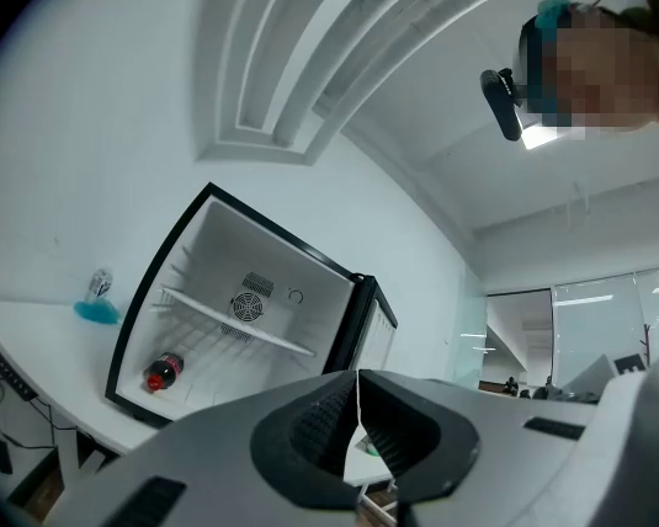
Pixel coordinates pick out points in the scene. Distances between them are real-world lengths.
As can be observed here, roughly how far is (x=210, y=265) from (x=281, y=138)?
96.1cm

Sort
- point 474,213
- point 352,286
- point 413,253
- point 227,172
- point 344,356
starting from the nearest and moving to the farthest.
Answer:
point 344,356 < point 352,286 < point 227,172 < point 413,253 < point 474,213

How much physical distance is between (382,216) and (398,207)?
0.27 m

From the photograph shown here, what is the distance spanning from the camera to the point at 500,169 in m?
1.53

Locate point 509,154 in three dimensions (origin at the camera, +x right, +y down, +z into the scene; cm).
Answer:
(194.8, -127.3, 134.4)

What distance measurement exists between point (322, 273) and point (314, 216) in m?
0.68

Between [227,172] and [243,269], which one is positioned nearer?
[243,269]

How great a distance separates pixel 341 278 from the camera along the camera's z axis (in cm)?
46.0

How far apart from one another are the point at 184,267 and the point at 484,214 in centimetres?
326.3

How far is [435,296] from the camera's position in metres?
1.47

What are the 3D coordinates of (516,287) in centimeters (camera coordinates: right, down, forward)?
(246.7, 29.3, 173.2)

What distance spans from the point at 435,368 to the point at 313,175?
177.6 cm

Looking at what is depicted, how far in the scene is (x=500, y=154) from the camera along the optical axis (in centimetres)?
140.7

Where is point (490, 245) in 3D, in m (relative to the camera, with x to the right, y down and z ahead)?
(2.493, -0.314, 2.262)

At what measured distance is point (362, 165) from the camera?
4.670 ft

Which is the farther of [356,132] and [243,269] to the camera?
[356,132]

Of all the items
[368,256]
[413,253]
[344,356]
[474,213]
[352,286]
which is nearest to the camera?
[344,356]

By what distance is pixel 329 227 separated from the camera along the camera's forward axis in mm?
1095

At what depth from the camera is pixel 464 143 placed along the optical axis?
1.55 metres

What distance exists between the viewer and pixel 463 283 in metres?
1.81

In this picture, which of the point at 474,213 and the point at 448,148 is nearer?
the point at 448,148

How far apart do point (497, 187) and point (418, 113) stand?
1.39 m

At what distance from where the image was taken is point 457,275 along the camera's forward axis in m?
1.79
